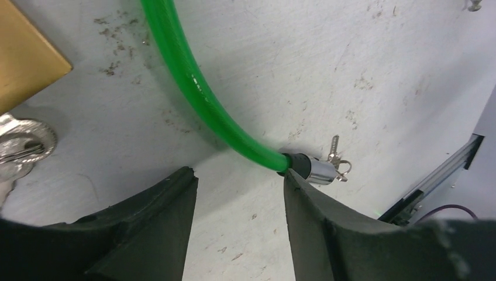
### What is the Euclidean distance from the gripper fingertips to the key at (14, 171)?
~10.1cm.

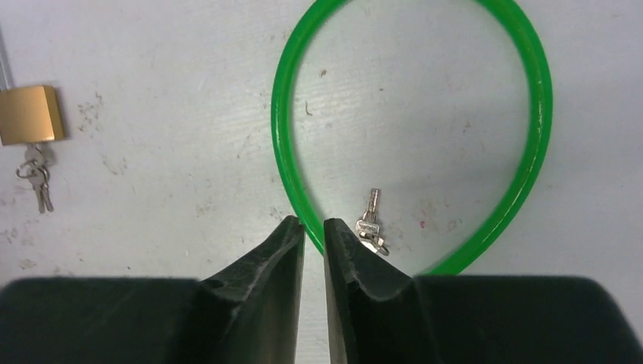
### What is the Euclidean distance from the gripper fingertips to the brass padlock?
~27.6cm.

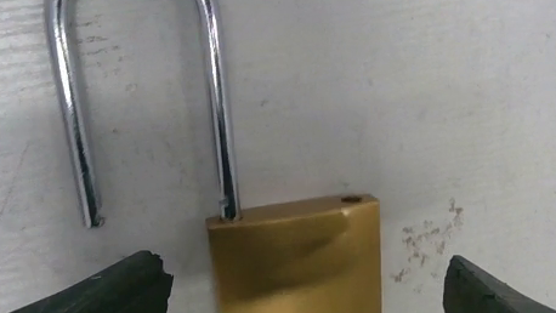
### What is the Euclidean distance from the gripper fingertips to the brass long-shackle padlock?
~1.7cm.

